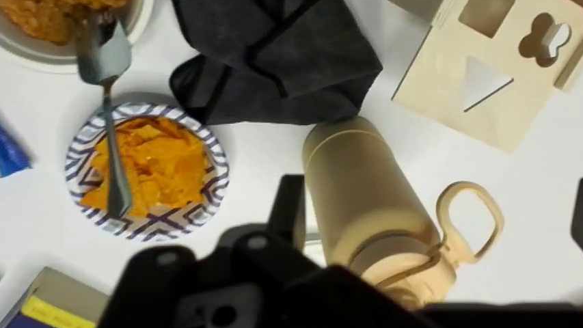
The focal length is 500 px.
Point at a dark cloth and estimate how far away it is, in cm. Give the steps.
Pixel: (283, 51)
Endpoints: (192, 47), (372, 46)
Span in the image = √((372 - 192)² + (47 - 46)²) = 180 px
Actual span ≈ 17.1 cm
Distance from the camera = focal length × actual span / span in the image = 500 × 17.1 / 180 = 47.5 cm
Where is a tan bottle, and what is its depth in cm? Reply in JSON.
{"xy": [367, 188], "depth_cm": 40.1}
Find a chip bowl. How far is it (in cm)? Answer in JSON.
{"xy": [157, 168], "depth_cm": 51.0}
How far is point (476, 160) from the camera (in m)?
0.598
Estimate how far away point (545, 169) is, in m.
0.623
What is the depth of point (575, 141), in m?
0.614
